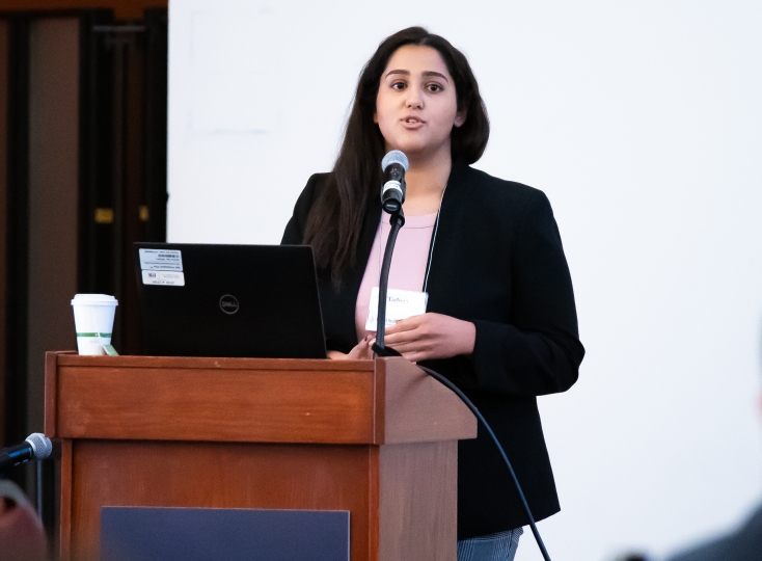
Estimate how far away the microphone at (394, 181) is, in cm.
701.6
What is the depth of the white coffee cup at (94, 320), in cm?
693.9
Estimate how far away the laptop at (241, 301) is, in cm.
681.9
